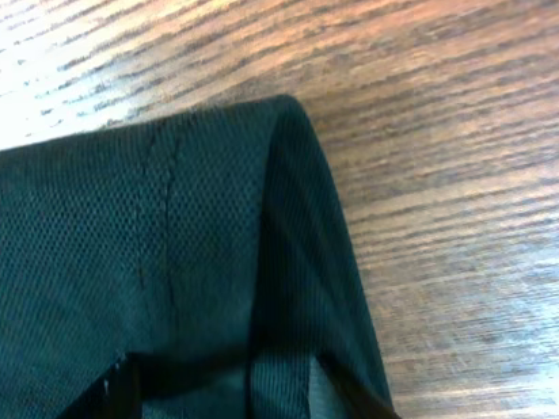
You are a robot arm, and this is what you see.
[INFO] the black fabric near column 18, row 263 lateral position vs fingertips: Left by 39 mm.
